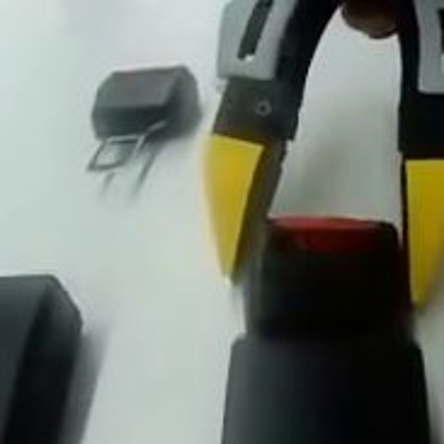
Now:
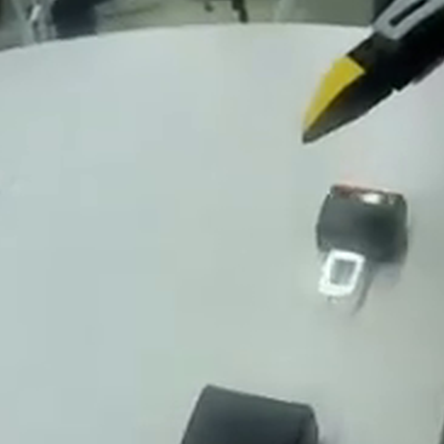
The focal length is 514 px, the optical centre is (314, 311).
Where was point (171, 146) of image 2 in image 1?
out of view
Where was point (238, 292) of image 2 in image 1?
[12, 198]
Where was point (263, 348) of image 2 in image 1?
[32, 245]
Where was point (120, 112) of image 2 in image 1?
out of view
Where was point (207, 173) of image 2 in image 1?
out of view
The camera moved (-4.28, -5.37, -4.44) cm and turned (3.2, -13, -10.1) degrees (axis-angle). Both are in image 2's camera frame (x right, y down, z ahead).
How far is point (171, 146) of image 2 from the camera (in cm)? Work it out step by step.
Match in image 1: out of view, so can't triangulate
Depth by eye ≈ 42.8 cm
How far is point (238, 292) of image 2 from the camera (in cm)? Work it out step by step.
Match in image 1: (12, 198)
Lens distortion: too large to triangulate
Depth by eye ≈ 29.6 cm
